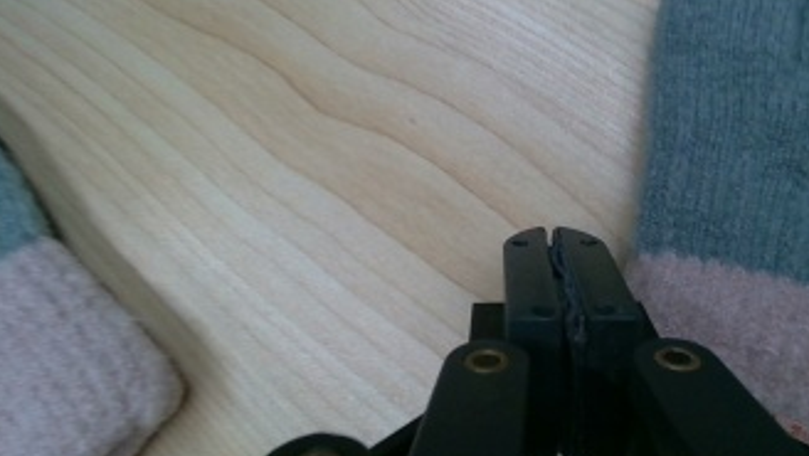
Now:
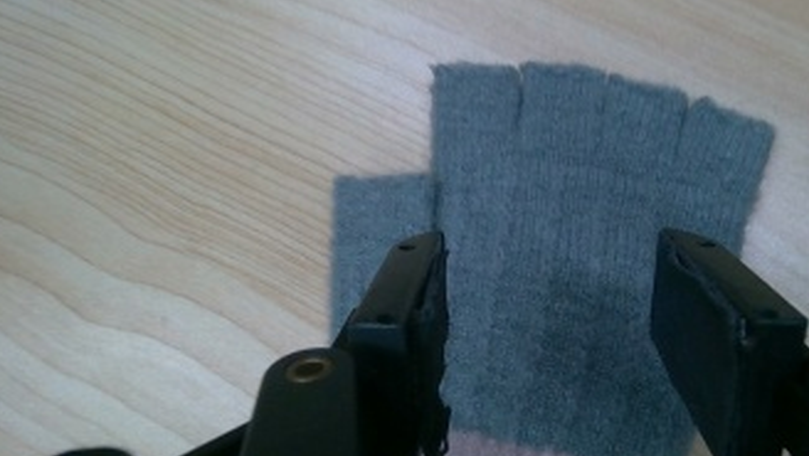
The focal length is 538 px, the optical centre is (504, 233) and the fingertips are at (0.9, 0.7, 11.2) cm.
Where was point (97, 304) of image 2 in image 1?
[332, 93]
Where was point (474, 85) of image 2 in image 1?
out of view
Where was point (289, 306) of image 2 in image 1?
[572, 128]
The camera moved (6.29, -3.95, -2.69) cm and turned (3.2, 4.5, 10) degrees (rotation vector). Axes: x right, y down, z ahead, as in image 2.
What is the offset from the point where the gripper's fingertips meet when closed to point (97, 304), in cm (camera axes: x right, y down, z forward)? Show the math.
Same point in image 1: (332, 93)
Lens distortion: small
With the camera's turn undone = (332, 93) rotated by (-3.2, -4.5, -10) degrees = (267, 157)
Disparity in x = 267 - 97 = 170 px
Pixels from centre = 267 - 504 = -237 px
Depth = (focal length * move right - pixels from centre * move ahead) / disparity = (538 * 6.29 - (-237) * (-2.69)) / 170 = (3384.02 - 637.53) / 170 = 2746.49 / 170 = 16.2 cm
Right of the camera = (x - centre x) * depth / focal length = (97 - 504) * 16.2 / 538 = -12.3 cm
Down from the camera = (y - centre y) * depth / focal length = (304 - 233) * 16.2 / 538 = 2.1 cm
Offset = (right, down, depth) - fingertips = (-12.3, 2.1, 16.2) - (0.9, 0.7, 11.2) = (-13.2, 1.4, 5.0) cm
Between the fingers? no
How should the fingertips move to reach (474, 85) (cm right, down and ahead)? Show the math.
Same point in image 1: out of view, so can't triangulate
Depth by eye ≈ 16.1 cm
Right of the camera = (x - centre x) * depth / focal length = (474 - 504) * 16.1 / 538 = -0.9 cm
Down from the camera = (y - centre y) * depth / focal length = (85 - 233) * 16.1 / 538 = -4.4 cm
Offset = (right, down, depth) - fingertips = (-0.9, -4.4, 16.1) - (0.9, 0.7, 11.2) = (-1.8, -5.1, 4.9) cm
Between the fingers? no
